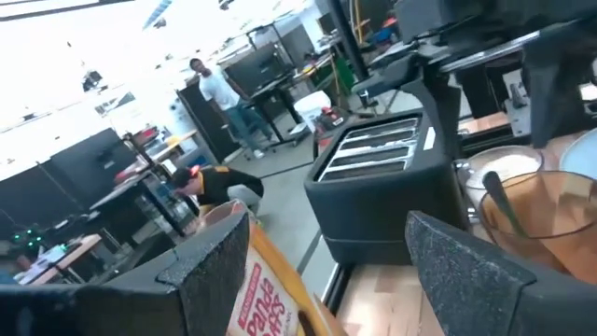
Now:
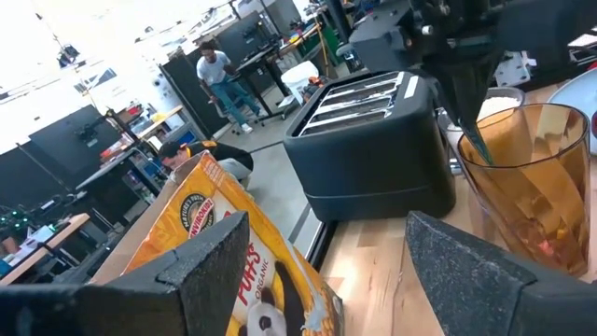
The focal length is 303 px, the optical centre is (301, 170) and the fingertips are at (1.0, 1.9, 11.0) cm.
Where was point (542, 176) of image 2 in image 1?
[563, 248]
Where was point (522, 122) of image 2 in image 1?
[543, 185]
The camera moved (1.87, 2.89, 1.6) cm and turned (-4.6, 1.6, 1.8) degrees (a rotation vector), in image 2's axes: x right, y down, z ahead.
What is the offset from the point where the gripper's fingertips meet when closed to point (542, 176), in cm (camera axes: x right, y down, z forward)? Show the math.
Match in image 1: (563, 248)
Lens distortion: small
With the camera's turn undone = (563, 248) rotated by (4.6, -1.6, -1.8) degrees = (546, 213)
Disparity in y = 213 - 176 = 37 px
Pixels from centre = 213 - 170 = 43 px
Depth = (focal length * move down - pixels from centre * move ahead) / disparity = (303 * 2.89 - 43 * 1.6) / 37 = (875.67 - 68.8) / 37 = 806.87 / 37 = 21.8 cm
Right of the camera ~ 17.6 cm
Down from the camera ~ 0.4 cm
Offset = (right, down, depth) - fingertips = (17.6, 0.4, 21.8) - (1.0, 1.9, 11.0) = (16.6, -1.5, 10.8) cm
Is that point where the fingertips would close? no
